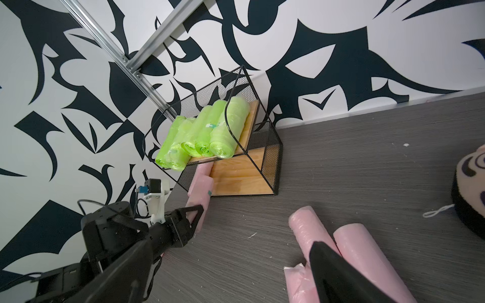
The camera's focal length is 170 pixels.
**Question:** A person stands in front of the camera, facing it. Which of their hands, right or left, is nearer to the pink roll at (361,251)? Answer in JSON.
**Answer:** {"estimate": "left"}

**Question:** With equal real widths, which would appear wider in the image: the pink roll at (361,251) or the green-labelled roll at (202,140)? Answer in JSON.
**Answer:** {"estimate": "the pink roll"}

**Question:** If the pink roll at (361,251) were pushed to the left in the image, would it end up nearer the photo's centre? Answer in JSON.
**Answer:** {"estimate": "yes"}

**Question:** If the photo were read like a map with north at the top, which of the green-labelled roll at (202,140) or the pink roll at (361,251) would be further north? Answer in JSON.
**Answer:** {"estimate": "the green-labelled roll"}

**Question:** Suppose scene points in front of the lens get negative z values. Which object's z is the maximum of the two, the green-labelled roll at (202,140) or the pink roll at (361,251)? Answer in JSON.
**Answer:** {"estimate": "the pink roll"}

